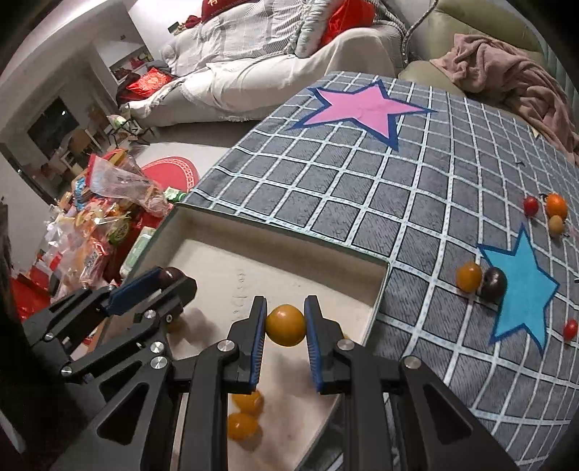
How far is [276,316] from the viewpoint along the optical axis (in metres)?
0.104

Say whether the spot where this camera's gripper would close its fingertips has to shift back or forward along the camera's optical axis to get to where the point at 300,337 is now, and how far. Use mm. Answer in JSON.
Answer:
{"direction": "back", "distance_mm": 26}

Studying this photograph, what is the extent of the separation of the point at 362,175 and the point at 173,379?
9.01 inches

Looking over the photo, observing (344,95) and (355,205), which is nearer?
(355,205)

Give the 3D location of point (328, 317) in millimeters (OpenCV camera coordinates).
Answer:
(32, 50, 152)

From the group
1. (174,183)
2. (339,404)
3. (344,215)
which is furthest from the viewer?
(174,183)

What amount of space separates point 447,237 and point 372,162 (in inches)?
4.52

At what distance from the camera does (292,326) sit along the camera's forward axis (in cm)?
10.1

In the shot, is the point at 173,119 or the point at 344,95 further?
the point at 173,119

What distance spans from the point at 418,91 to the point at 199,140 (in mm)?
1654

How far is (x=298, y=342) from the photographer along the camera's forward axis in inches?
4.11

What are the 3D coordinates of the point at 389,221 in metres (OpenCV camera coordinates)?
(0.093, -0.023, 0.179)

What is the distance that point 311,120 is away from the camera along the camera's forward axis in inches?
11.35

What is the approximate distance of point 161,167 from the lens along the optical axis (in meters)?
0.752

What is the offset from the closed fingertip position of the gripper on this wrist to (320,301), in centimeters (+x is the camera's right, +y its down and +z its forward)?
(2.6, 0.3, 3.1)

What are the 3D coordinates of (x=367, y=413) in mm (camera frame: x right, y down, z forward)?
(22, 44, 44)

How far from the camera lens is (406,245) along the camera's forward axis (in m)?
0.165

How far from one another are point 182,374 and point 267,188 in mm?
205

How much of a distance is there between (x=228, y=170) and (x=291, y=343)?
0.768 feet

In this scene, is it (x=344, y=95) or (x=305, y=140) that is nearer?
(x=305, y=140)

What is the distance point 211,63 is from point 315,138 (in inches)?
70.73

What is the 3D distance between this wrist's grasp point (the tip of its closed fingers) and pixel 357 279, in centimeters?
5.8

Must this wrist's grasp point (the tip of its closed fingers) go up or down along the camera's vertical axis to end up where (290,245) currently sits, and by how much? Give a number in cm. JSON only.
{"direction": "up", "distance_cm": 3.8}

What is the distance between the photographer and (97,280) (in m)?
0.418

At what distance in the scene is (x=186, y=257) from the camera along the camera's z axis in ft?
0.701

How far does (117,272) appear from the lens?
454 mm

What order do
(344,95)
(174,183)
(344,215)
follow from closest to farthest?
(344,215)
(344,95)
(174,183)
